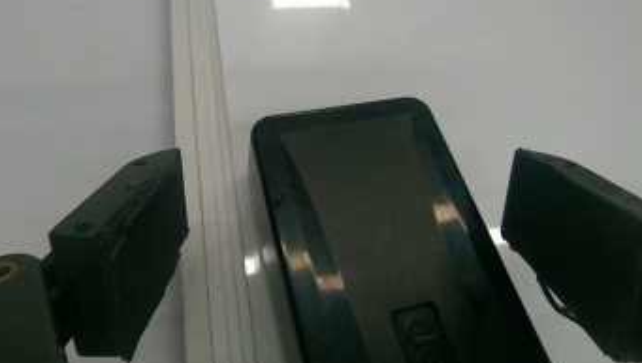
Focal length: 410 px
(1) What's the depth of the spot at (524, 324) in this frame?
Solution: I'd estimate 92 mm.
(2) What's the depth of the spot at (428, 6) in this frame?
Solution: I'd estimate 179 mm.
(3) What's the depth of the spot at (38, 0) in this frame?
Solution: I'd estimate 158 mm.
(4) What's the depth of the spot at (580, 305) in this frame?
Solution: I'd estimate 78 mm.
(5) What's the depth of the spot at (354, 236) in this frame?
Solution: I'd estimate 97 mm.
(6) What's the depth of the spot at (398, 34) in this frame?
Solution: I'd estimate 169 mm.
